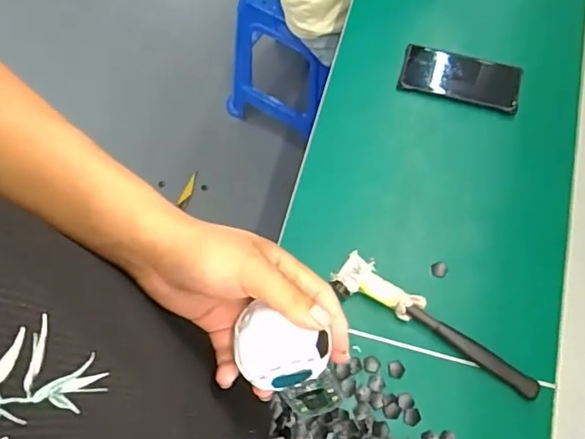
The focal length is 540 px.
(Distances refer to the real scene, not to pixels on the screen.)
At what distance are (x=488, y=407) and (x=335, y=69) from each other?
1.559 ft

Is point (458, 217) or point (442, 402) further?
point (458, 217)

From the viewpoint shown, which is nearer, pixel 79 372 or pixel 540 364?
pixel 79 372

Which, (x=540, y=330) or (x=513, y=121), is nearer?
(x=540, y=330)

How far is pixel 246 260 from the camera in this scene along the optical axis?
12.83 inches

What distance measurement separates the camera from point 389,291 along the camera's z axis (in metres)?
0.622

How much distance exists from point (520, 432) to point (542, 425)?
0.082 ft

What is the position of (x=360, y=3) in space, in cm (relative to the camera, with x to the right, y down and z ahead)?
(10.1, -31.9, 79.3)

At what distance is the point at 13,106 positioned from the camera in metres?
0.326

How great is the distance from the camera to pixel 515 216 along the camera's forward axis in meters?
0.676

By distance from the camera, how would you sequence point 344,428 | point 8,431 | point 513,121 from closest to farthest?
point 8,431 < point 344,428 < point 513,121

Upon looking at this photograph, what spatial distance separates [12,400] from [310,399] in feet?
0.921

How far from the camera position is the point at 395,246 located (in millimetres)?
701

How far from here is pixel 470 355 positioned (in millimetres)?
605

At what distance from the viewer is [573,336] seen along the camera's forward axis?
24.61 inches

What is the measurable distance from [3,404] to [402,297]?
494mm

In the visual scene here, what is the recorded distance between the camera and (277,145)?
1473 mm

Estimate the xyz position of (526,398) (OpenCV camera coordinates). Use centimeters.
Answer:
(25.7, 19.6, 58.9)

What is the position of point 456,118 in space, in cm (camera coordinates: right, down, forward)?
(21.8, -13.5, 71.2)

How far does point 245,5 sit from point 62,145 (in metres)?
0.986

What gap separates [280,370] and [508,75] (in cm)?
58.6

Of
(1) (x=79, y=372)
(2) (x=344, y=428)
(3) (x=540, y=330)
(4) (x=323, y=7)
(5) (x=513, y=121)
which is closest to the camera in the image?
(1) (x=79, y=372)

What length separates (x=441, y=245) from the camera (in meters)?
0.689
